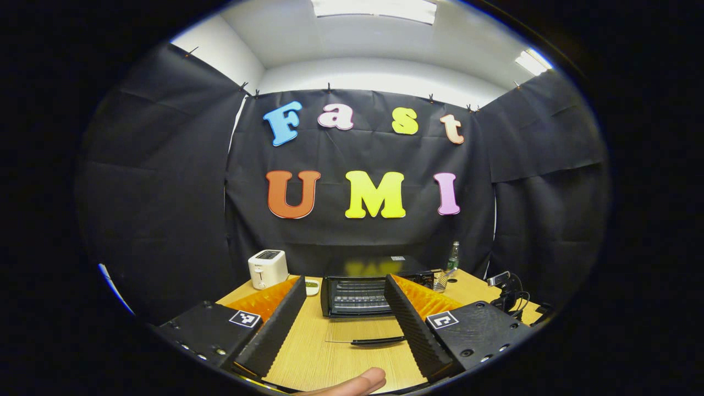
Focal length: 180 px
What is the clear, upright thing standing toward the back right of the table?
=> It looks like a clear plastic bottle with a label on it.
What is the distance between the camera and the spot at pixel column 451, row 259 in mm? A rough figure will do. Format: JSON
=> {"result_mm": 674}
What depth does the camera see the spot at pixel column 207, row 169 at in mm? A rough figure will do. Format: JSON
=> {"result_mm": 672}
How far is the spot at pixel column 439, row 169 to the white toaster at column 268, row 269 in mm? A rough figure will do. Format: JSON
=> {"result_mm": 1058}
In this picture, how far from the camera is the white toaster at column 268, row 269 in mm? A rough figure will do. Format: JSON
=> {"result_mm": 550}
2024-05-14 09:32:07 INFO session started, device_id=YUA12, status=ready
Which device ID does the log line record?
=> The log line records the device ID YUA12.
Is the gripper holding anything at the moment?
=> No, its jaws are open and there is nothing between them in its grasp.
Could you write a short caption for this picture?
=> A fisheye view past an open gripper shows a wooden table in front of a black curtain decorated with colourful letters.
